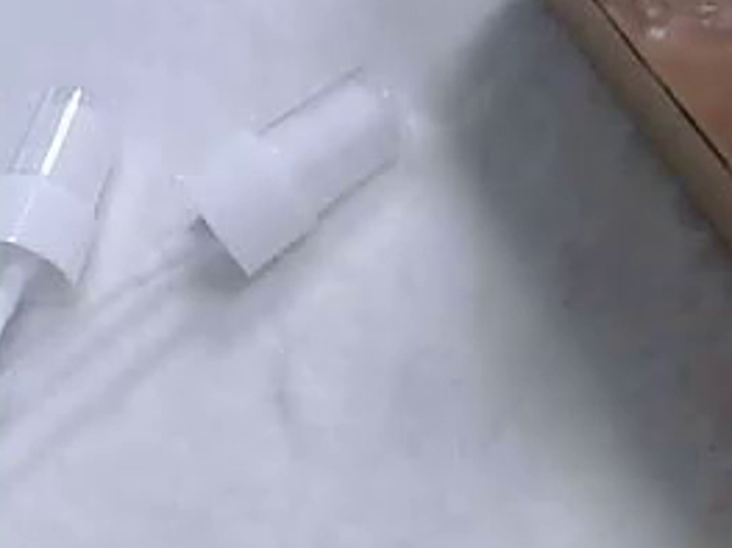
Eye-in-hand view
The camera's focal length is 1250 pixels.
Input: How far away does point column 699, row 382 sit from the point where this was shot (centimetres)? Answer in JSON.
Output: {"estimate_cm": 20.0}
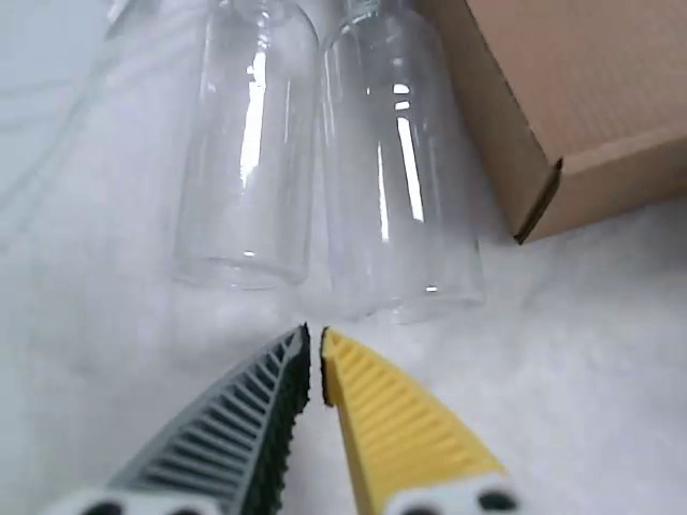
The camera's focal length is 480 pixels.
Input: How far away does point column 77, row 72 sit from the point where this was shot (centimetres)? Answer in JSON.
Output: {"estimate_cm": 22.5}
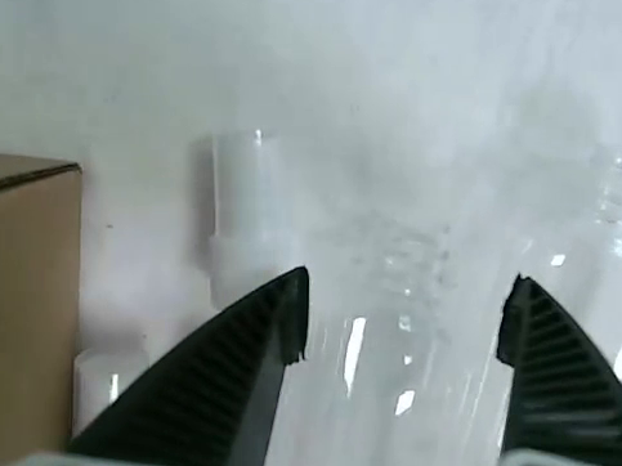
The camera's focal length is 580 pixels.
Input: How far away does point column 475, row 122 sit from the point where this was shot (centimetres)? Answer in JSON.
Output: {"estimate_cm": 15.7}
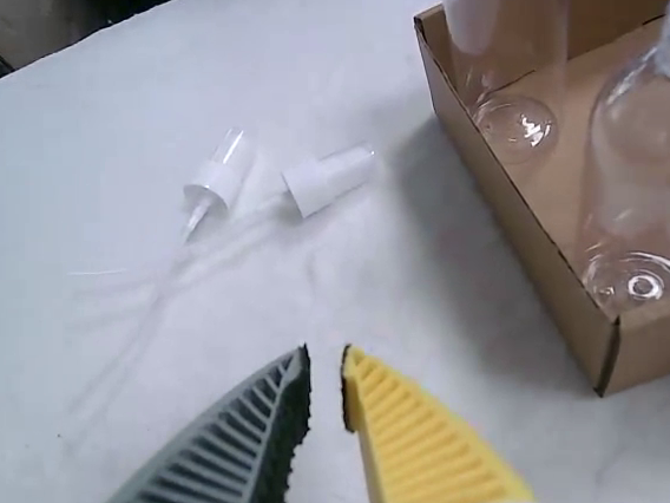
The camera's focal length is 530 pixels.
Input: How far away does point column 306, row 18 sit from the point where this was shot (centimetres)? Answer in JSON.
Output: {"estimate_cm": 36.4}
